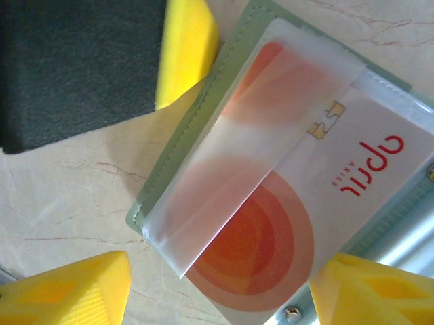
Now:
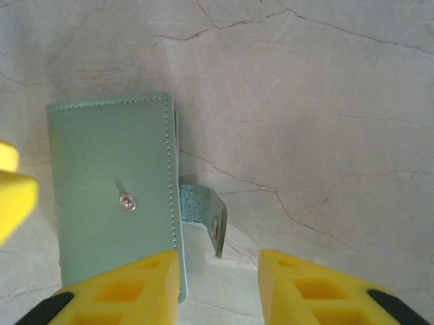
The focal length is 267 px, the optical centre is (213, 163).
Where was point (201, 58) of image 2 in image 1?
out of view
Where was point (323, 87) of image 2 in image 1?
out of view
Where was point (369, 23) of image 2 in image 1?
out of view
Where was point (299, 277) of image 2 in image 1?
on the gripper
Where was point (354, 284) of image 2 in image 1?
on the gripper
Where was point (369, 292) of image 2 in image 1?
on the gripper
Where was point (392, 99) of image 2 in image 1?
out of view
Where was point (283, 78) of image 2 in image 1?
out of view
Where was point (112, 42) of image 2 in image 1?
out of view
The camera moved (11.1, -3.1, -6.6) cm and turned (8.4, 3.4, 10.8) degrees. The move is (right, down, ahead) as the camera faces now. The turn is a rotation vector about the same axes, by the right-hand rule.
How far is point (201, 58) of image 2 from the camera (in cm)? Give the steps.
In image 1: out of view, so can't triangulate
Estimated depth ≈ 13.6 cm
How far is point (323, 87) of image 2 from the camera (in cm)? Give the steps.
In image 1: out of view, so can't triangulate
Estimated depth ≈ 12.3 cm
